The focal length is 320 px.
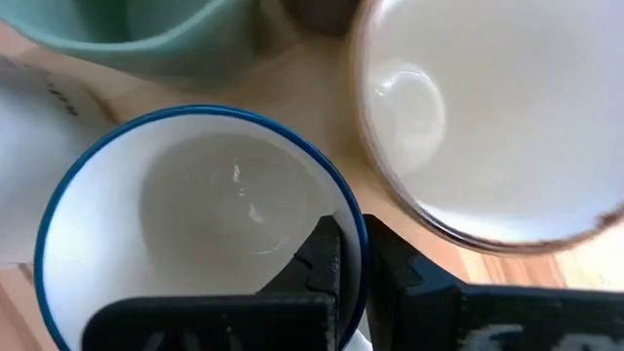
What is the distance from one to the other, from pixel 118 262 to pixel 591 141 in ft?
0.481

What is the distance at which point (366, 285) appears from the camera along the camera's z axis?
0.276 feet

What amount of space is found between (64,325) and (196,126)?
0.200 ft

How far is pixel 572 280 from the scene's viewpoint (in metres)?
0.273

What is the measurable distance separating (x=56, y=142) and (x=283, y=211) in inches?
4.10

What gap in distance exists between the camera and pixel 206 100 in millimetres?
181

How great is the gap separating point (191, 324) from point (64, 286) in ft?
0.237

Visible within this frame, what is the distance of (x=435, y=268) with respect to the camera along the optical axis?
0.226 ft

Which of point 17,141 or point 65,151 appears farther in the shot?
point 65,151

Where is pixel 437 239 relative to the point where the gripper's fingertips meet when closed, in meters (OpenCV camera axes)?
(0.085, 0.031, 0.143)

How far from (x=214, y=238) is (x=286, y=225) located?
3.1 centimetres

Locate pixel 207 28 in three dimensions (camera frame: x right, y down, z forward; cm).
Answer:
(-3.6, -4.9, 10.3)

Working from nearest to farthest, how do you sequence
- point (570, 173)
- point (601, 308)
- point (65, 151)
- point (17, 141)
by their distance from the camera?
1. point (601, 308)
2. point (570, 173)
3. point (17, 141)
4. point (65, 151)

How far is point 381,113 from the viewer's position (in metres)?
0.179

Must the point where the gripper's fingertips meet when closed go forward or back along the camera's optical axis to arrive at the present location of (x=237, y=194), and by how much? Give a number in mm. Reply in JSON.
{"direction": "forward", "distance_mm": 29}

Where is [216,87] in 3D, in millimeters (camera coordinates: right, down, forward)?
(-58, -52, 181)

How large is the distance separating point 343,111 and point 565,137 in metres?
0.115

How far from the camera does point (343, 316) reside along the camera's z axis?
3.36 inches

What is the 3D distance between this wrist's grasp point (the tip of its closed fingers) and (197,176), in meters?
0.060

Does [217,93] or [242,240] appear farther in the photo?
[217,93]

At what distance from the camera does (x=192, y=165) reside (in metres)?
0.114

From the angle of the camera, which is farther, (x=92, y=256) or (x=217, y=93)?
(x=217, y=93)

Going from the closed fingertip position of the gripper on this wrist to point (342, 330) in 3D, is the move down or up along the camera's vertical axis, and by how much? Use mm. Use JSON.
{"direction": "down", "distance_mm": 23}

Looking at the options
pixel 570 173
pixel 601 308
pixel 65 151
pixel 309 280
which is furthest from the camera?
pixel 65 151

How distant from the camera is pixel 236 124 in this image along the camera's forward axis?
8.7 centimetres

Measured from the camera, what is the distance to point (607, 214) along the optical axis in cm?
8.3

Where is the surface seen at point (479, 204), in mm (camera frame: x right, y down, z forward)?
(44, 7, 86)
